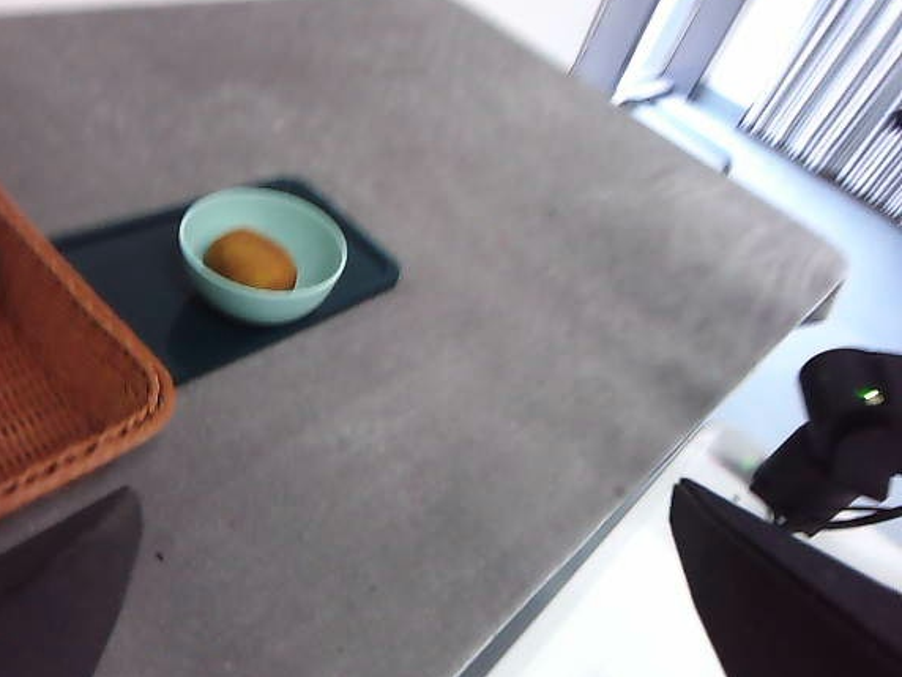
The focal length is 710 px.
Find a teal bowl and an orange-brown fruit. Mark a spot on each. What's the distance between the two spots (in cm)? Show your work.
Teal bowl: at (306, 275), depth: about 57.2 cm
Orange-brown fruit: at (251, 259), depth: about 52.5 cm
Difference in the image plane: about 3.5 cm
Depth difference = 57.2 - 52.5 = 4.7 cm
Total distance = sqrt(difference in the image plane^2 + depth difference^2) = sqrt(3.5^2 + 4.7^2) = 5.9 cm
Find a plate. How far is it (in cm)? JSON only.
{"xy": [131, 275], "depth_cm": 53.8}
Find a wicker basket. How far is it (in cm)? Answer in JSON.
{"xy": [3, 409], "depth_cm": 42.4}
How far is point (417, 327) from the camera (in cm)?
59.1
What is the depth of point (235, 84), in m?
0.781
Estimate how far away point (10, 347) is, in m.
0.455
